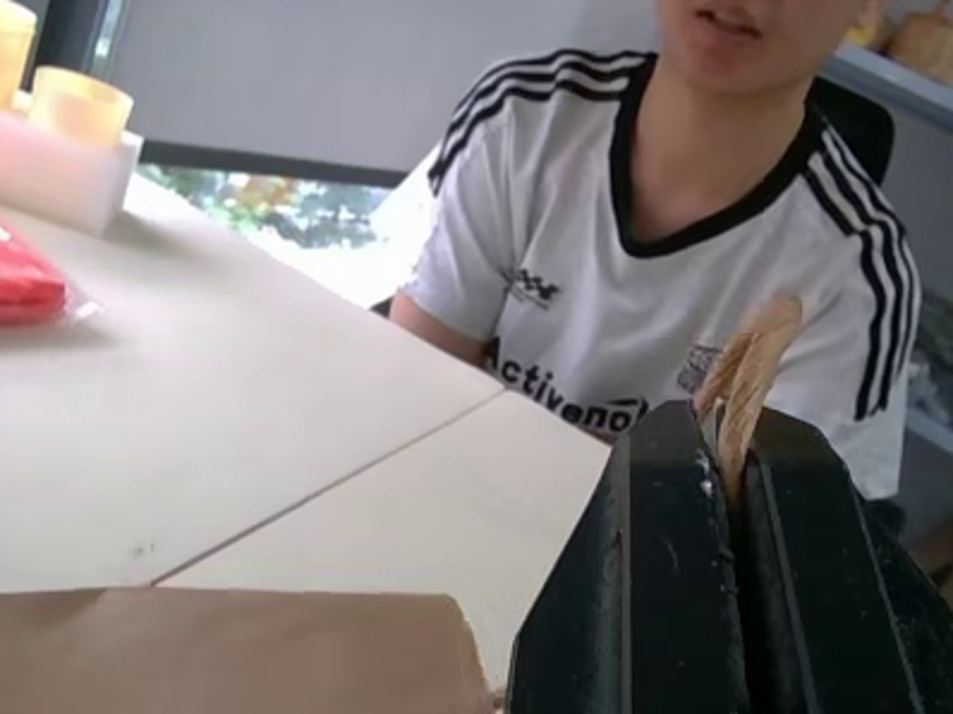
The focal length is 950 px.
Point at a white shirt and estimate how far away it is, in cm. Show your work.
Pixel: (606, 324)
Endpoints: (439, 202), (917, 312)
Apparent size = √((917 - 439)² + (312 - 202)²) = 490 px
Physical size ≈ 40.9 cm
Depth = focal length × physical size / apparent size = 950 × 40.9 / 490 = 79.3 cm
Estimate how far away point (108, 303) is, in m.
0.558
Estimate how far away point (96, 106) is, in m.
0.610
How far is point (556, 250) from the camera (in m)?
0.814
